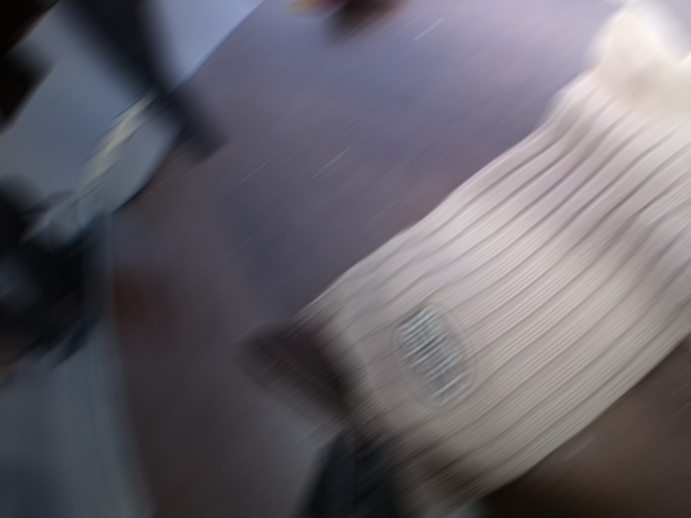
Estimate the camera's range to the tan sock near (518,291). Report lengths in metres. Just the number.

0.091

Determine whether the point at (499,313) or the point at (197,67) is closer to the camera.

point at (499,313)

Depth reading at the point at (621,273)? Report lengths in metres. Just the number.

0.076

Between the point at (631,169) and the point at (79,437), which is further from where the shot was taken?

point at (79,437)

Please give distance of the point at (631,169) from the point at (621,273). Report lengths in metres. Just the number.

0.032

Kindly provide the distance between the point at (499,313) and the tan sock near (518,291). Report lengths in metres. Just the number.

0.008

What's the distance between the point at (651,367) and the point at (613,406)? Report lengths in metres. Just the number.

0.013

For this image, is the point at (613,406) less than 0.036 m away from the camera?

No

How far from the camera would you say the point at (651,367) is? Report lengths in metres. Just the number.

0.065

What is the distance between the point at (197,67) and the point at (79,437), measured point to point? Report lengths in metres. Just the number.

0.454

